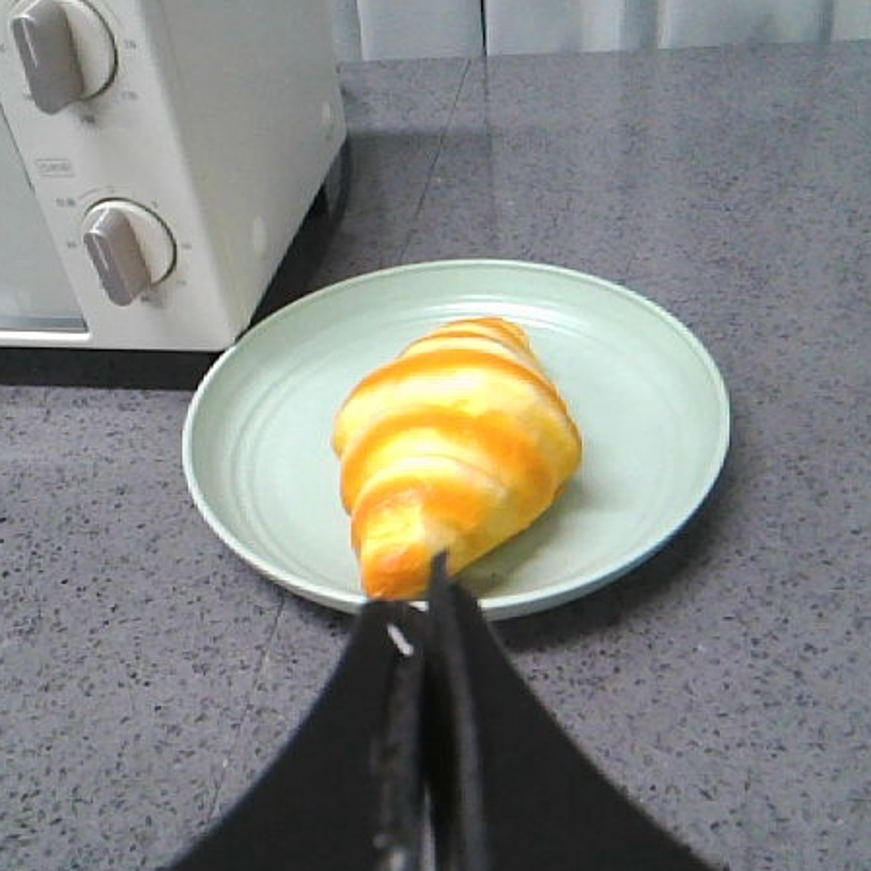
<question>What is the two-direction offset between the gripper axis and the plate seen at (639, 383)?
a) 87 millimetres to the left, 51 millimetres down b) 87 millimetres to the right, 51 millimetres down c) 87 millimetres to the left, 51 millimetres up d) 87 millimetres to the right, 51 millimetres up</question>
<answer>b</answer>
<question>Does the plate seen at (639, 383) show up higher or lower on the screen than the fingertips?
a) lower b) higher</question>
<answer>b</answer>
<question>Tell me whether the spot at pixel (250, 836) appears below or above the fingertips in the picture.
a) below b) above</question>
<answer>a</answer>
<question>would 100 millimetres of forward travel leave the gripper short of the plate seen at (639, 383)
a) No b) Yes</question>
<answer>b</answer>
